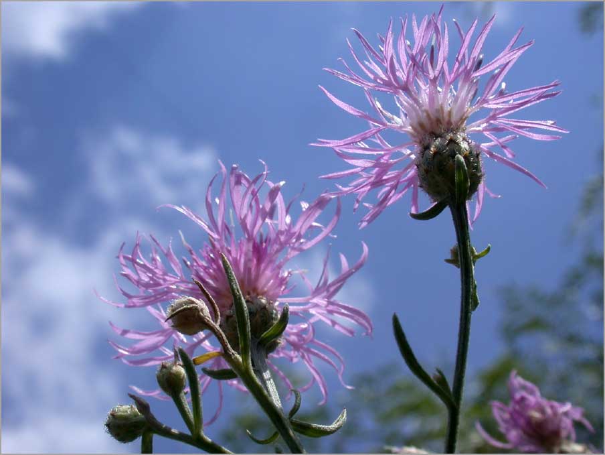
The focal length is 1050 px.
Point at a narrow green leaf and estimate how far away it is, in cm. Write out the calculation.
Pixel: (239, 313)
Edge pixels: (222, 253), (250, 368)
Apparent span = √((250 - 222)² + (368 - 253)²) = 118 px
True span ≈ 1.9 cm
Depth = focal length × true span / apparent span = 1050 × 1.9 / 118 = 16.9 cm
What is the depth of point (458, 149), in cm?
20.3
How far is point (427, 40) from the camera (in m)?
0.21
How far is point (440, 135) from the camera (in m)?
0.21
